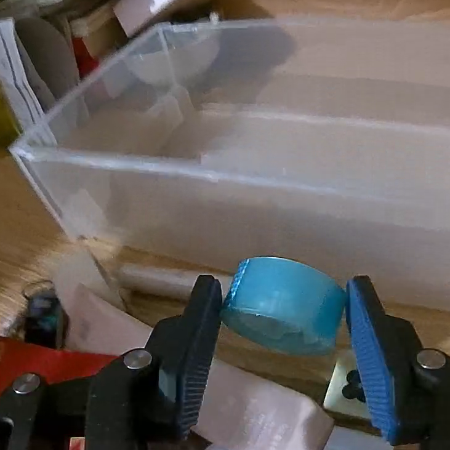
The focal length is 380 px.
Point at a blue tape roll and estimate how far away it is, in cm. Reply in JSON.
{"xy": [281, 303], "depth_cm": 10.6}
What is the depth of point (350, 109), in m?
0.28
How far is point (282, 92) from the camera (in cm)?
28.7
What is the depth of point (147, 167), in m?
0.15
